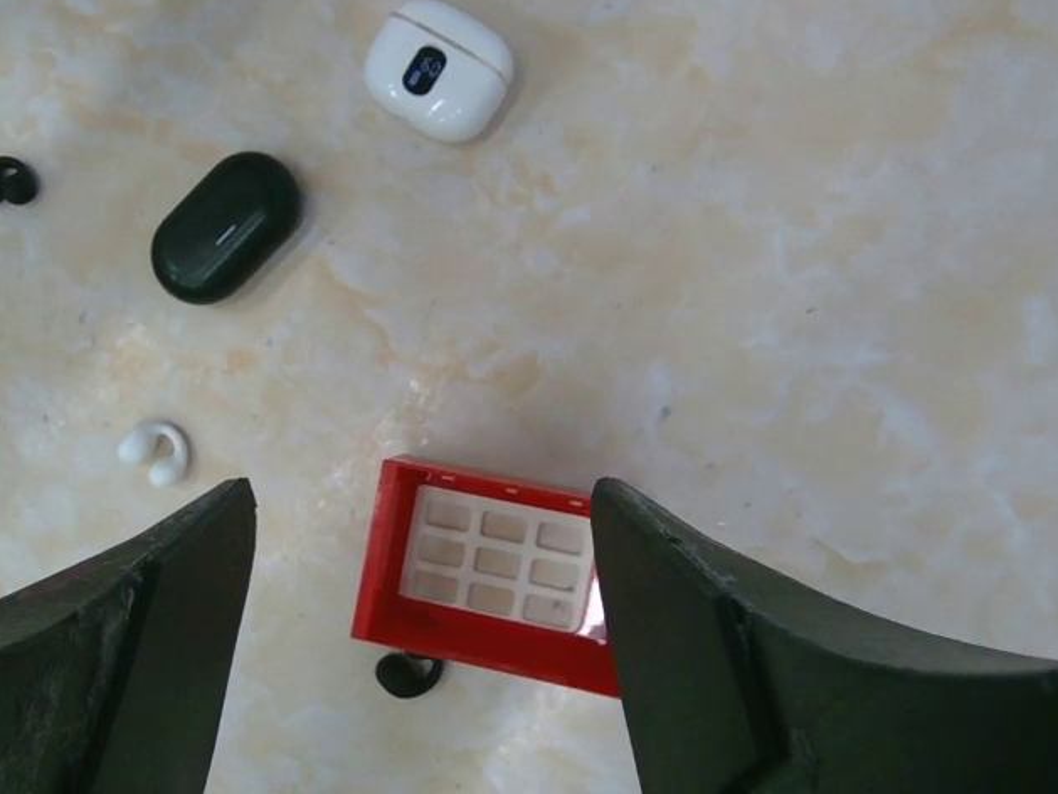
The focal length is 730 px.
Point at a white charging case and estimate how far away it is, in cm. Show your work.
Location: (439, 58)
Edges: (381, 31), (497, 108)
Size in pixels = √((497 - 381)² + (108 - 31)²) = 139 px
True size ≈ 5.3 cm
Distance = focal length · true size / size in pixels = 730 · 5.3 / 139 = 27.8 cm
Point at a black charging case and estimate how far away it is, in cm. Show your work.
Location: (231, 221)
Edges: (165, 288), (285, 168)
Size in pixels = √((285 - 165)² + (288 - 168)²) = 170 px
True size ≈ 6.5 cm
Distance = focal length · true size / size in pixels = 730 · 6.5 / 170 = 27.9 cm
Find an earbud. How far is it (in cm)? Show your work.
Location: (409, 672)
Edges: (375, 676), (439, 676)
Size in pixels = 439 - 375 = 64 px
True size ≈ 2.4 cm
Distance = focal length · true size / size in pixels = 730 · 2.4 / 64 = 27.4 cm
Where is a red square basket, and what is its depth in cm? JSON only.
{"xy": [480, 596], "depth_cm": 27.9}
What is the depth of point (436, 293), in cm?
28.8
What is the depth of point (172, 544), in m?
0.104
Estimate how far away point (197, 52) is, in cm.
30.3
